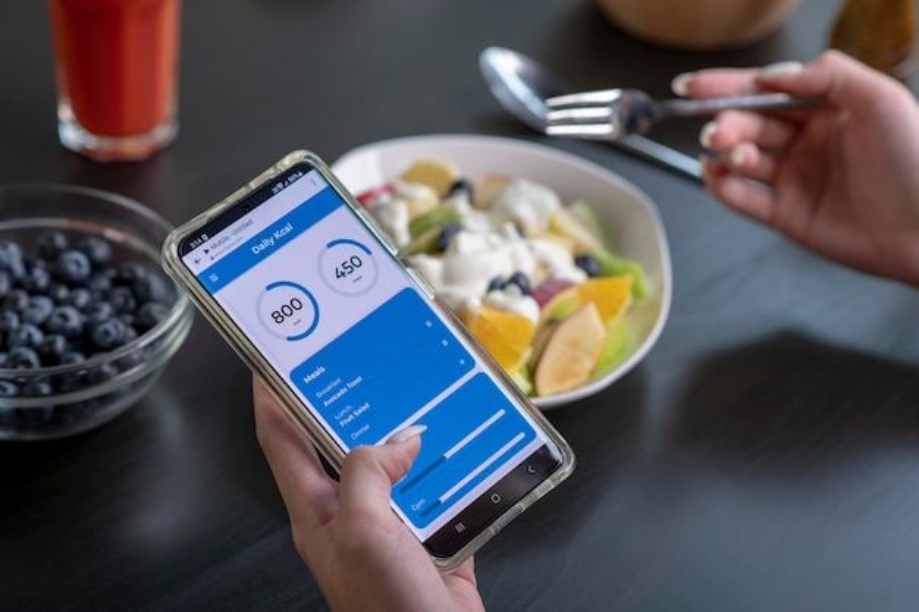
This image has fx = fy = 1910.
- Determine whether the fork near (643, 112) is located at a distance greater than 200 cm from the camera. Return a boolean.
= false
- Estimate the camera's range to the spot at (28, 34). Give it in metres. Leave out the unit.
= 1.042
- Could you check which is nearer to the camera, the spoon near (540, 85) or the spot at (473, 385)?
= spot at (473, 385)
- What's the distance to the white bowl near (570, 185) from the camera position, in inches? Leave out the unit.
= 37.8
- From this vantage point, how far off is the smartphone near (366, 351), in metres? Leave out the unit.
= 0.744
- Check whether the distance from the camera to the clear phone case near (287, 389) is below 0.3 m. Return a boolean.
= false
